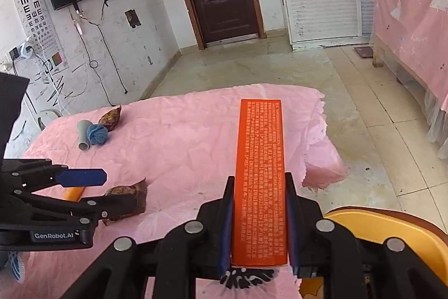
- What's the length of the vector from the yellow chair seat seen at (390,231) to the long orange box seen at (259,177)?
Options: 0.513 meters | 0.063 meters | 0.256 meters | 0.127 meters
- 0.256 meters
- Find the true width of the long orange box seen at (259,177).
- 0.024 meters
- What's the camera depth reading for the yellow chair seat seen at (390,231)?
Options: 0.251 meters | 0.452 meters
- 0.251 meters
